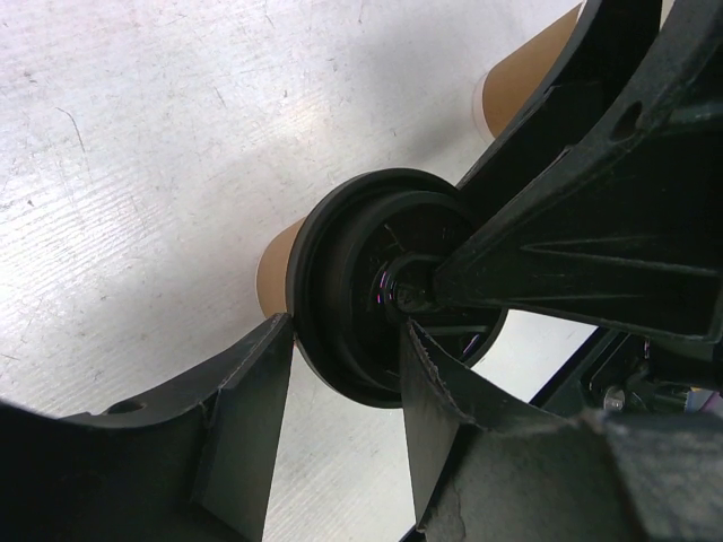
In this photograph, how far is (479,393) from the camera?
0.084 m

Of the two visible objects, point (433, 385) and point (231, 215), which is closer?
point (433, 385)

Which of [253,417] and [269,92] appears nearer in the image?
[253,417]

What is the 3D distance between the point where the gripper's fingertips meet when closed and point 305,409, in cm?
11.7

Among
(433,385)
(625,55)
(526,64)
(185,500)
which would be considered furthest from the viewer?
(526,64)

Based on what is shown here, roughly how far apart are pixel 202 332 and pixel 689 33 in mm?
211

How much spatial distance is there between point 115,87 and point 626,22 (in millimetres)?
208

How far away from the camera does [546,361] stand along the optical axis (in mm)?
345

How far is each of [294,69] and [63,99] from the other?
0.114 meters

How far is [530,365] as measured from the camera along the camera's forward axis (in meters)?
0.336

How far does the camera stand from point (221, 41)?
227 mm

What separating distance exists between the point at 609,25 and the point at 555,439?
5.98 inches

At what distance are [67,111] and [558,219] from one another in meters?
0.206

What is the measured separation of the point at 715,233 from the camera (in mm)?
112

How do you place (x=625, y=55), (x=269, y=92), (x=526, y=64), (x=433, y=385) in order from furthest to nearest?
(x=526, y=64) > (x=269, y=92) > (x=625, y=55) > (x=433, y=385)

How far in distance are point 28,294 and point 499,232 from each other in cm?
19.2

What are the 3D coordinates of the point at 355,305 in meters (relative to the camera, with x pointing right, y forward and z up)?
(-0.001, 0.143, -0.009)

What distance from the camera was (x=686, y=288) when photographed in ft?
0.407

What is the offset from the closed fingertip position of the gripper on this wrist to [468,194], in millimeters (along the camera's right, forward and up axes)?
(50, 33, 51)

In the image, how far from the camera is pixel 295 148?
0.807ft

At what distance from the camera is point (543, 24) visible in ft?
1.134

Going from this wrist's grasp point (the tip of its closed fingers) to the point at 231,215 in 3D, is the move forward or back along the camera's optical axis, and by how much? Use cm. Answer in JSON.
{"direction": "forward", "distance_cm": 8.0}

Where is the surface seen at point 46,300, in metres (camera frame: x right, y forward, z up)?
(-0.136, 0.191, -0.011)

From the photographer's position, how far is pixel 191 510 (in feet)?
0.221

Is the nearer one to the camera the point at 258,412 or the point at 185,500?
the point at 185,500

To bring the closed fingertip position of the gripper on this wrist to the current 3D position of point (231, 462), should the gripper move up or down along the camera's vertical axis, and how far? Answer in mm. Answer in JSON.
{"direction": "down", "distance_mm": 18}

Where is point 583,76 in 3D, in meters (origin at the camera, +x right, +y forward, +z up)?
(0.076, 0.150, 0.068)
